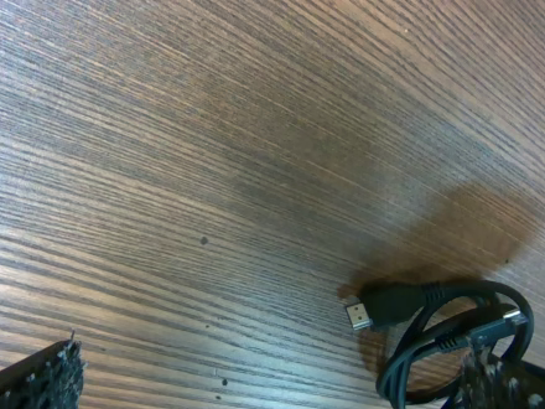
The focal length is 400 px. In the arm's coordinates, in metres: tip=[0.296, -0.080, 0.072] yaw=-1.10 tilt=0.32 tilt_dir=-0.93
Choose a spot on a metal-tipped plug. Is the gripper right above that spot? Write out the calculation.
Metal-tipped plug: at (358, 314)
Spot straight below the gripper: (212, 227)
Error right in the picture ≈ 0.074 m
Error up in the picture ≈ -0.058 m
Picture right, in the arm's axes = (cos(yaw), sin(yaw)) = (cos(-1.10), sin(-1.10)) = (0.454, -0.891)
Picture up, in the arm's axes = (-sin(yaw), cos(yaw)) = (0.891, 0.454)
Move = error right · picture right + error up · picture up = 0.074 · (0.454, -0.891) + (-0.058) · (0.891, 0.454) = (-0.018, -0.092) m
Goal = tip + move = (0.296, -0.080) + (-0.018, -0.092) = (0.278, -0.172) m
Distance to move = √((-0.018)² + (-0.092)²) = 0.094 m
Lined up (within 0.02 m)? 0.094 ≥ 0.02, so no
